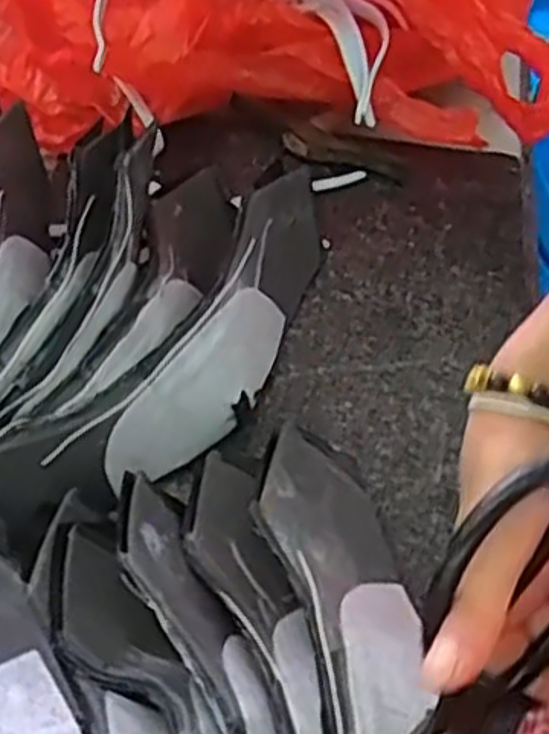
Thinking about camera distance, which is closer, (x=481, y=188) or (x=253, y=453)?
(x=253, y=453)

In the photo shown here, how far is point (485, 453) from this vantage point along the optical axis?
0.37 metres

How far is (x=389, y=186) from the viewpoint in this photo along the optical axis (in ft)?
2.15

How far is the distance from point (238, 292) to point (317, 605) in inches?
7.23

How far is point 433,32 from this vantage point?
595mm

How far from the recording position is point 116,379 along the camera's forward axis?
495 mm

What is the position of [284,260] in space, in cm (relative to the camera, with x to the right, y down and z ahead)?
(0.6, -6.8, 58.5)

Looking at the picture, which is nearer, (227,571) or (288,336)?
(227,571)

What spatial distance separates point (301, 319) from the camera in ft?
1.96

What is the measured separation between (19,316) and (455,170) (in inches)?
13.52

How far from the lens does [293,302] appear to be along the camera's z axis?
58.9cm

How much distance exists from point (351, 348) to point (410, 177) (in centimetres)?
15.3

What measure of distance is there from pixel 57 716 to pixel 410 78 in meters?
0.49

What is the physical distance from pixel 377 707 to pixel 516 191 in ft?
1.28

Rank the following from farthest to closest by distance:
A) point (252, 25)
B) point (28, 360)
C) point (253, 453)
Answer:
point (252, 25)
point (253, 453)
point (28, 360)

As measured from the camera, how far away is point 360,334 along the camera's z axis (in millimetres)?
592

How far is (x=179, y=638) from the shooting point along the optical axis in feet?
1.44

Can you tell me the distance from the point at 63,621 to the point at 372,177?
0.36 meters

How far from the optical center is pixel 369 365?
58.0 cm

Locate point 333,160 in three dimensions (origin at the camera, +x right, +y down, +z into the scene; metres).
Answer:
(0.042, -0.147, 0.657)

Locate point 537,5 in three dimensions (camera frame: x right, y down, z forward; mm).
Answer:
(280, -384, 964)

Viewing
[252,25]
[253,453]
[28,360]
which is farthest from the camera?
[252,25]

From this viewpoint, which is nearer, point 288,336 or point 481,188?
point 288,336
